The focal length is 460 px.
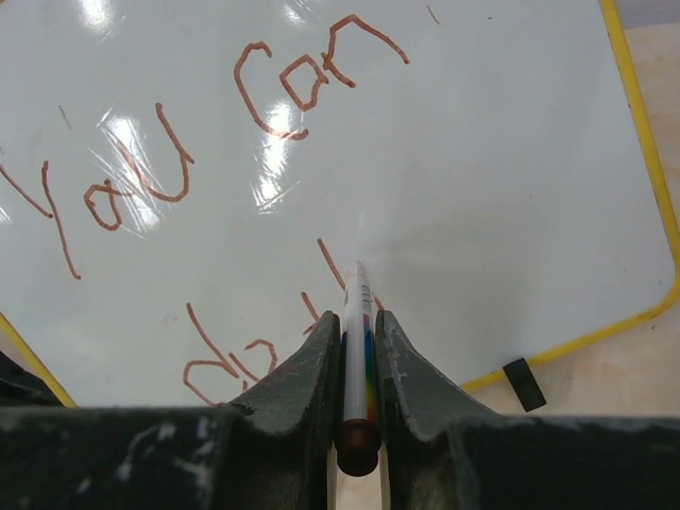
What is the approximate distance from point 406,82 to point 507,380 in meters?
0.18

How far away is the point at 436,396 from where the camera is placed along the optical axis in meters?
0.08

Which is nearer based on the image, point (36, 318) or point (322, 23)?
point (322, 23)

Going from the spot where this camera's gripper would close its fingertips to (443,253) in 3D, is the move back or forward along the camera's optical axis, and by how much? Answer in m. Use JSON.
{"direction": "forward", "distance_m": 0.083}

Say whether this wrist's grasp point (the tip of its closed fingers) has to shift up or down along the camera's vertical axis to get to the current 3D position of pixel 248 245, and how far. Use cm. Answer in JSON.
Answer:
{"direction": "up", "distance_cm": 2.6}

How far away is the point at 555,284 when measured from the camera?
9.05 inches

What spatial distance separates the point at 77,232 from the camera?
0.808 ft

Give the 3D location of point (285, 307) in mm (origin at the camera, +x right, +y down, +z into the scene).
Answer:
(-29, 28, 250)

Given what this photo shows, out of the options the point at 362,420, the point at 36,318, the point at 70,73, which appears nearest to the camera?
the point at 362,420

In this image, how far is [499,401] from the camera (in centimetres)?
26.9

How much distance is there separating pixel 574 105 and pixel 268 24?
14.3cm

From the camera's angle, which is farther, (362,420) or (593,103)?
(593,103)

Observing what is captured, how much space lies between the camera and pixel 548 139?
0.681 ft

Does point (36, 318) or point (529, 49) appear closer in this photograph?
point (529, 49)

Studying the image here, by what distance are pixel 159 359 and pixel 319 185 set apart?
0.451 feet

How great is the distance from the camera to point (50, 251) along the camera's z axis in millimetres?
251

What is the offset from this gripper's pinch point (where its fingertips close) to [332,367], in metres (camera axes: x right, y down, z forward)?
(-0.009, 0.002, -0.051)

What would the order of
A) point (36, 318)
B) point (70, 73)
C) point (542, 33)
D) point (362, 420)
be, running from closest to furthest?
point (362, 420) < point (542, 33) < point (70, 73) < point (36, 318)

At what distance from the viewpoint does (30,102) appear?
0.23 meters

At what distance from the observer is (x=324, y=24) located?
0.20 m

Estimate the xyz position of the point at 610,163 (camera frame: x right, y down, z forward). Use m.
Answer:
(0.128, -0.044, 0.208)

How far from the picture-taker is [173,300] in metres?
0.26

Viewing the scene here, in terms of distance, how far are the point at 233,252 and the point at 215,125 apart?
63mm

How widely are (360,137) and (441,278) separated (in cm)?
8.2

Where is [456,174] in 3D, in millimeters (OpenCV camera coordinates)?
(56, -39, 218)

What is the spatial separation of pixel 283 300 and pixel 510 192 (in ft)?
0.42

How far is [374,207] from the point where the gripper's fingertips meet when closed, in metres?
0.09
